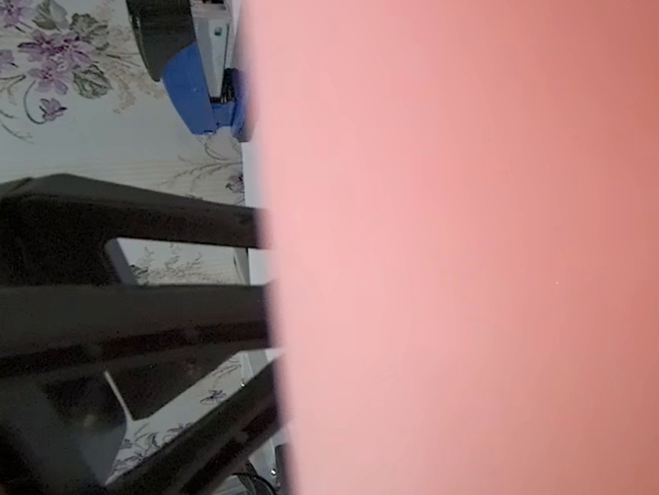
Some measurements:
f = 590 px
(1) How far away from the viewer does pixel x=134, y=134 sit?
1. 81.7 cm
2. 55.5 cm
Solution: 2
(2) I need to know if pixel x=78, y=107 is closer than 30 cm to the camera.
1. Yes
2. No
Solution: 2
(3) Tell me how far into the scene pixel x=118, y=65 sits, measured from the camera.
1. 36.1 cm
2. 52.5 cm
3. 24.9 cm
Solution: 2
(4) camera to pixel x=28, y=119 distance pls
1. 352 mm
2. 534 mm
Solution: 2
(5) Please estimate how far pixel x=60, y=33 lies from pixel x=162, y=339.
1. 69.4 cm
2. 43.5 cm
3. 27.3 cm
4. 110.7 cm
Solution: 2
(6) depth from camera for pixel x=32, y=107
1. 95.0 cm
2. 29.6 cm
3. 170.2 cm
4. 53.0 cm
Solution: 4
